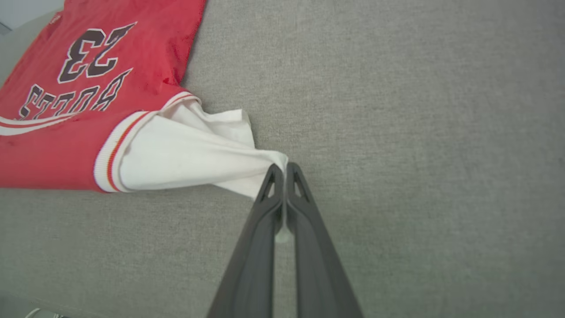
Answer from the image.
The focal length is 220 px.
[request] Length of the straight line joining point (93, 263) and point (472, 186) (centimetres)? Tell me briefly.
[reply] Straight-line distance, point (93, 263) to point (472, 186): 29.5 centimetres.
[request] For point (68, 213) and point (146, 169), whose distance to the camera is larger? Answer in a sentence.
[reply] Checking point (68, 213) against point (146, 169), the farther from the camera turns out to be point (68, 213).
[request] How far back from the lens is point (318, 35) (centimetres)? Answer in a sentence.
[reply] Relative to the camera, point (318, 35) sits at a depth of 19.0 centimetres.
